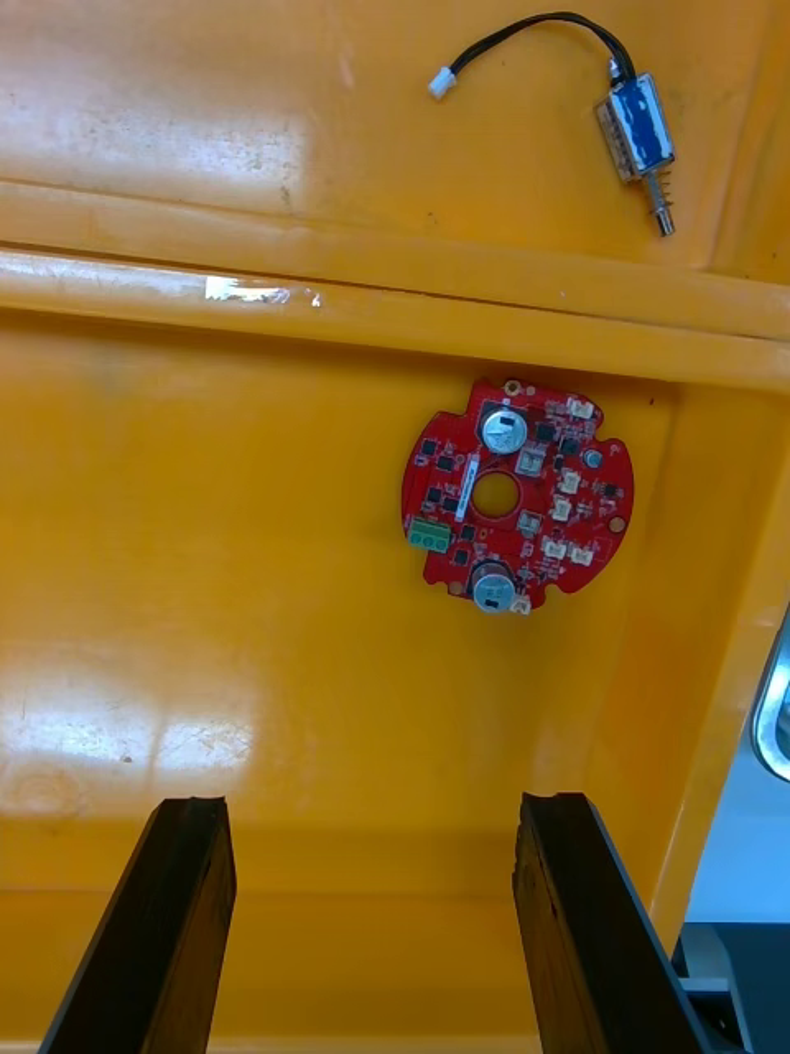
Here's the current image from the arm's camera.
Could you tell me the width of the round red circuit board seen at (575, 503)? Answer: My estimate is 0.091 m.
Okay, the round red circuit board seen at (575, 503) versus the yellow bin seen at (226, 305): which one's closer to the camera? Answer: The yellow bin, I think.
